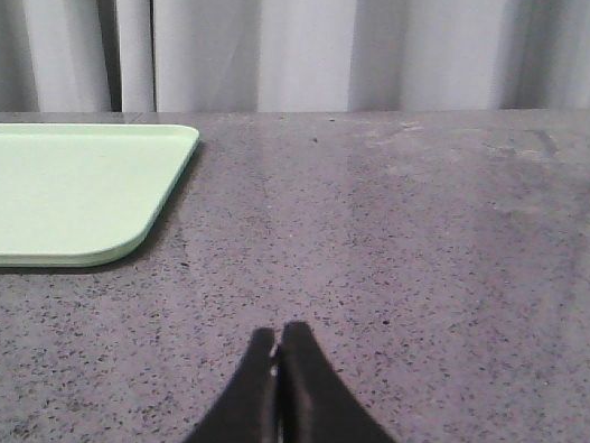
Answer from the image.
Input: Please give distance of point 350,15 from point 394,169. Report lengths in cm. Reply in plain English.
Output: Point 350,15 and point 394,169 sit about 23.6 centimeters from each other.
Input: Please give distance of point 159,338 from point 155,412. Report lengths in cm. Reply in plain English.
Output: Point 159,338 and point 155,412 sit about 4.8 centimeters from each other.
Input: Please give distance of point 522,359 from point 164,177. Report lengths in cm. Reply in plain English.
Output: Point 522,359 and point 164,177 sit about 30.3 centimeters from each other.
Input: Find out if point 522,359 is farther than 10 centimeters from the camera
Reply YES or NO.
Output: YES
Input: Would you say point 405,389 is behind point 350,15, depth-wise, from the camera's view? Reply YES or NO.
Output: NO
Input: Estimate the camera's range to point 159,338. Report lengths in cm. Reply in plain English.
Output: Measured from the camera, point 159,338 is 26.5 centimeters away.
